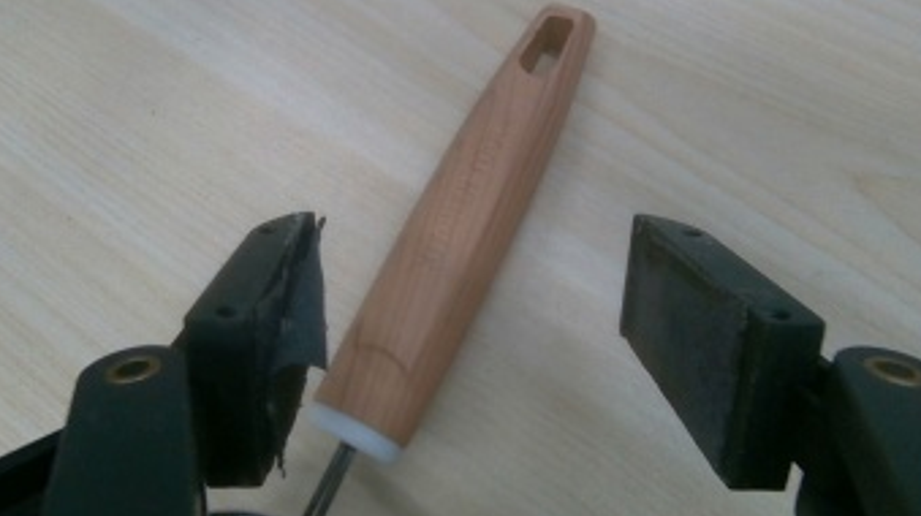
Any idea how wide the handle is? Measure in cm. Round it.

2

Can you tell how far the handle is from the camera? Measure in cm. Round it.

13

